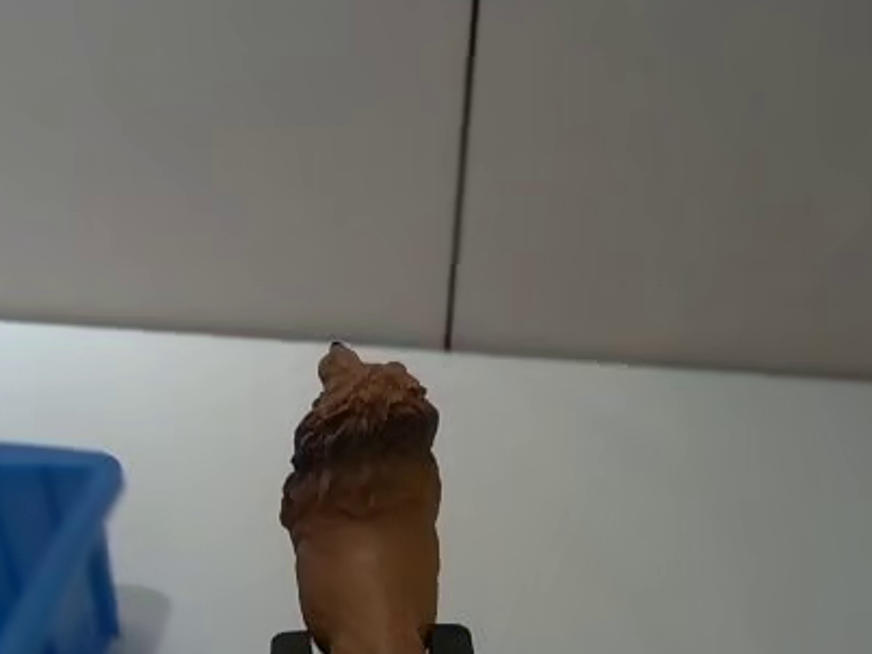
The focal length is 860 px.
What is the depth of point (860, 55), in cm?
42.4
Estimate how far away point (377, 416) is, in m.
0.164
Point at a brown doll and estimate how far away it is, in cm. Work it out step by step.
Pixel: (362, 527)
Opposite edges: (297, 587), (438, 587)
Span in pixels = 438 − 297 = 141 px
Actual span ≈ 2.8 cm
Depth = focal length × actual span ÷ span in pixels = 860 × 2.8 ÷ 141 = 17.1 cm
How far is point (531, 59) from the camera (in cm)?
45.0
